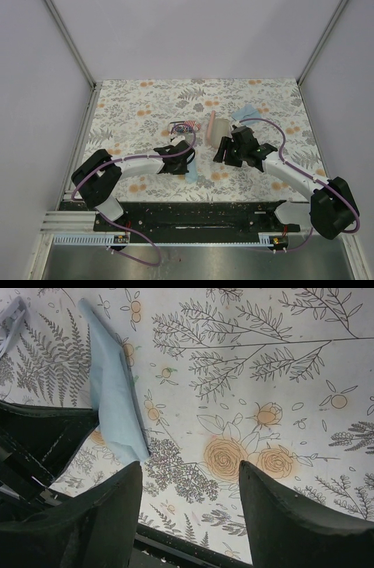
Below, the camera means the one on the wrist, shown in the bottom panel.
The cloth at (113, 396) closer than the black base rail at (189, 559)? yep
how far away is pixel (272, 330) from the camera in this shot
[inches] 7.0
Along the viewing direction, how far away is pixel (171, 543) (inches)? 12.2
What's the 3D distance pixel (239, 422) to the cloth at (113, 396) (inches)? 4.8
